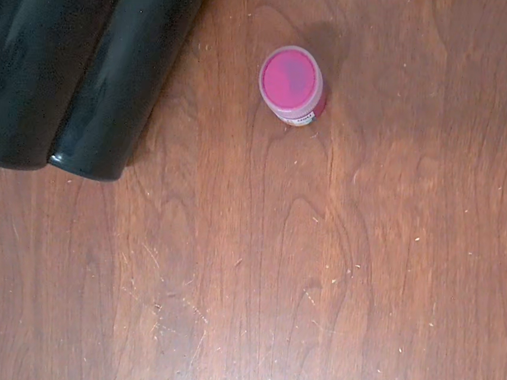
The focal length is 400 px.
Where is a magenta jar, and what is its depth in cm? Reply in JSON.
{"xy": [291, 84], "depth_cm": 21.1}
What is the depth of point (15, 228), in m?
0.284
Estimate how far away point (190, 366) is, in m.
0.266
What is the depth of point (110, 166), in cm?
23.0
